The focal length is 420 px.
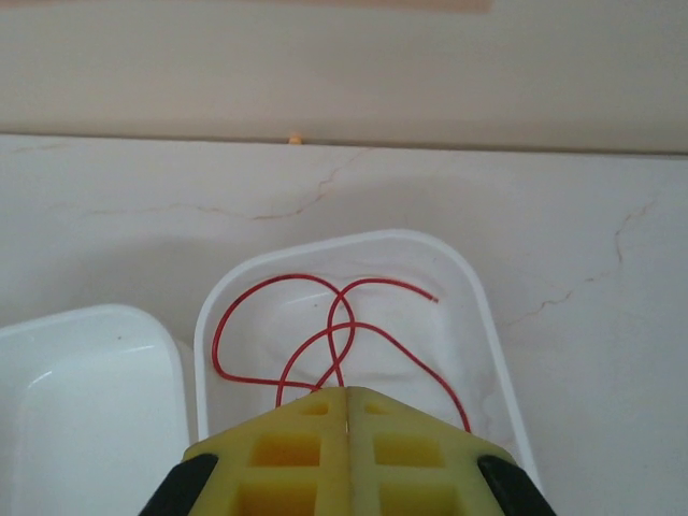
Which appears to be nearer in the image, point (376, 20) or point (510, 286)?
point (376, 20)

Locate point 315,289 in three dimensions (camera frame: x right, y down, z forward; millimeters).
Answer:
(-18, 21, 285)

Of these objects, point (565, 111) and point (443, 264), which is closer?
point (443, 264)

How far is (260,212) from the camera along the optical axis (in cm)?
32.8

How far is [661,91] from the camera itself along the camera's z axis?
0.273 metres

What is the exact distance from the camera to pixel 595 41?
0.241 meters

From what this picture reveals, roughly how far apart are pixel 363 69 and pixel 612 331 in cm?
23.9

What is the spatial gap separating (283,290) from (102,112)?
223mm

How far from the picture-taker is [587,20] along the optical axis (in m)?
0.229

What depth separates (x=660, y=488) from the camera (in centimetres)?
24.7

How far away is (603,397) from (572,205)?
0.438 feet

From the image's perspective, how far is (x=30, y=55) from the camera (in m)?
0.289

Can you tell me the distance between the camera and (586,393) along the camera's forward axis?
26.6cm

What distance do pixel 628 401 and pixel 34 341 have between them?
37.4cm

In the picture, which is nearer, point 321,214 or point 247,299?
point 247,299

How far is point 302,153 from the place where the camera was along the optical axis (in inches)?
13.47

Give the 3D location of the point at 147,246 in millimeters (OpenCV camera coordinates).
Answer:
(-151, -9, 328)
